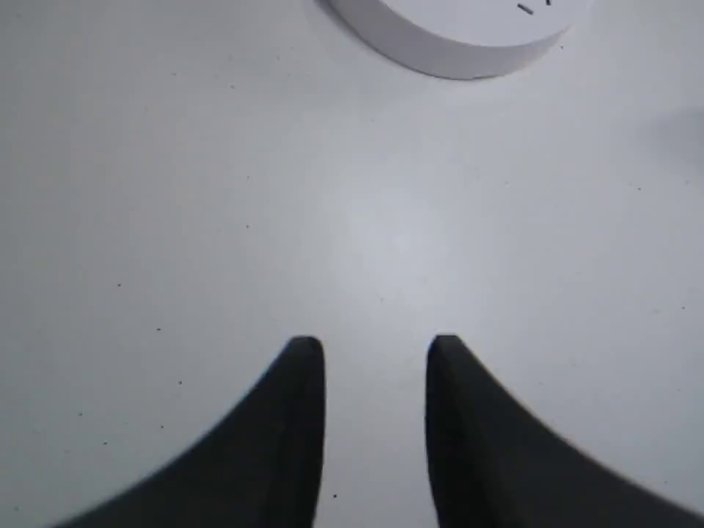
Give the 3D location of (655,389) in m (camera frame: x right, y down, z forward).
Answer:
(0.140, 0.058, 0.307)

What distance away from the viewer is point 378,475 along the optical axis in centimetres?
27.2

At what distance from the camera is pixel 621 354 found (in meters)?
0.306

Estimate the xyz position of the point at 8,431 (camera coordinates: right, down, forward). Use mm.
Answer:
(-123, 60, 246)

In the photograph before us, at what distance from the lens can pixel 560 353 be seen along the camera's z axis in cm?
30.0

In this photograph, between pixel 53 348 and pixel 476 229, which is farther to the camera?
pixel 476 229

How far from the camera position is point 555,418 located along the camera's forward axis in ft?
0.962

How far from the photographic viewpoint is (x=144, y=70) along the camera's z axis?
0.925 feet

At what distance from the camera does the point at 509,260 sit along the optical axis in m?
0.303

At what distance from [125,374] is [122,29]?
146 millimetres

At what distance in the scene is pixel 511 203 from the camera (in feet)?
1.012

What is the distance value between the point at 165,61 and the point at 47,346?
0.126 meters

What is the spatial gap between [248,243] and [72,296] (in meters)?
0.070

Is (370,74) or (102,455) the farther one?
(370,74)

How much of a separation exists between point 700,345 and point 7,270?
0.999ft

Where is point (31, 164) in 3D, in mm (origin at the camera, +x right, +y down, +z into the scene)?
(-127, -40, 265)

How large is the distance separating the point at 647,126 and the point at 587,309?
0.343 ft

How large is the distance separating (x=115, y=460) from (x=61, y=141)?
12.7cm

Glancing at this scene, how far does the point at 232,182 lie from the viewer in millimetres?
281

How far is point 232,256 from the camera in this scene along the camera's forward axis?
27.5cm
